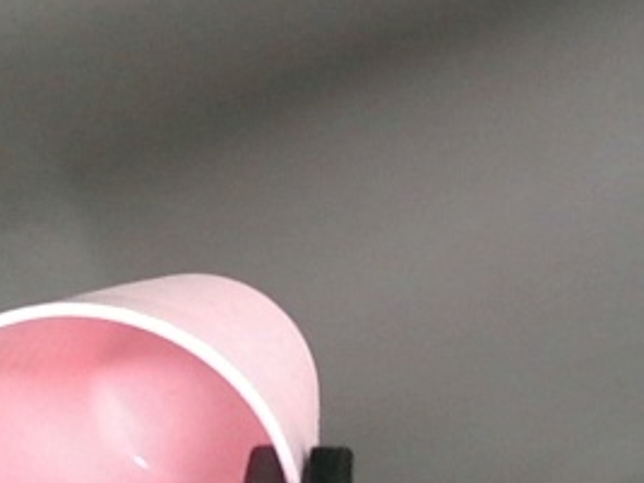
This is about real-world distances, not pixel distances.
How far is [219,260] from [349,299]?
0.073 metres

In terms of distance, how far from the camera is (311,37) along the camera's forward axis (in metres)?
0.496

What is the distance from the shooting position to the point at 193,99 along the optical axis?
0.498 meters

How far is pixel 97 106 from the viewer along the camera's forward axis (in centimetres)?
49.8

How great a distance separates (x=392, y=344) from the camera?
0.504 metres

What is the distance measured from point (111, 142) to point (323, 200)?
0.118 metres

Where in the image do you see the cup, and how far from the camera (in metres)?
(61,452), 0.203 metres

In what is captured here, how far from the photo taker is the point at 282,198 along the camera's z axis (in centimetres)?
50.1

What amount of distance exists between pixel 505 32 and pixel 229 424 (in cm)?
33.7

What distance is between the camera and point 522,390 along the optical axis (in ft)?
1.658

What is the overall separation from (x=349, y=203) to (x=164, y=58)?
12.6 centimetres

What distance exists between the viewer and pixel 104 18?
49.6 centimetres

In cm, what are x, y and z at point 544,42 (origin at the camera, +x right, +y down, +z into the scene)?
(12.0, -10.8, 49.5)

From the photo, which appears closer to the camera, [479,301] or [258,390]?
[258,390]

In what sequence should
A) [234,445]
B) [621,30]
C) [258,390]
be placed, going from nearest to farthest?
[258,390] < [234,445] < [621,30]

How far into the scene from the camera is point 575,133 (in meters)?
0.498

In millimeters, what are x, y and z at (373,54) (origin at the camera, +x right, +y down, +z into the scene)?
(28, -101, 496)

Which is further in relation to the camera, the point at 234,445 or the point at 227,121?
the point at 227,121
